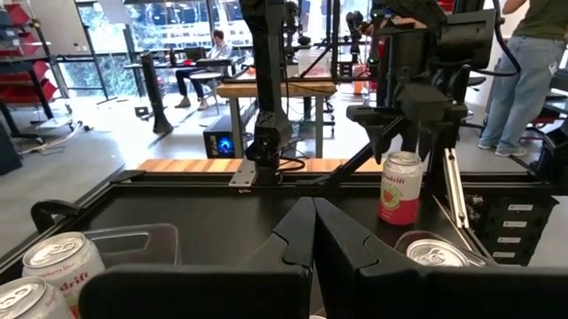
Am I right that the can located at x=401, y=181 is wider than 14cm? Nope
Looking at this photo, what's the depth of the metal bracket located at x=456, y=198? 54.1cm
